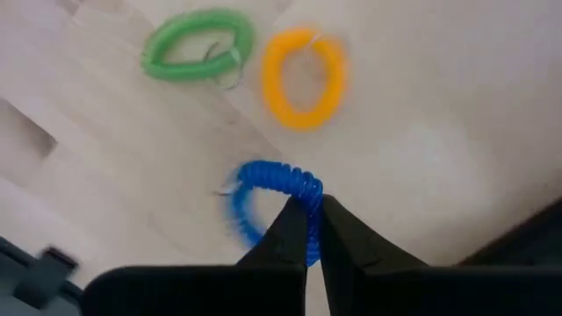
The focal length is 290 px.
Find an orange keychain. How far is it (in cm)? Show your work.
Position in the image: (295, 39)
Opposite edges: (304, 28), (304, 130)
Size in the image = 130 - 28 = 102 px
Actual size: about 5.5 cm
Depth = focal length * actual size / size in the image = 290 * 5.5 / 102 = 15.6 cm
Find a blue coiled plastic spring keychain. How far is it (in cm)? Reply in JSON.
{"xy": [266, 175], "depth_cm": 10.5}
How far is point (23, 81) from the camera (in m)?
0.163
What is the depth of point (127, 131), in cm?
17.2
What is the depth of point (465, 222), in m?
0.189
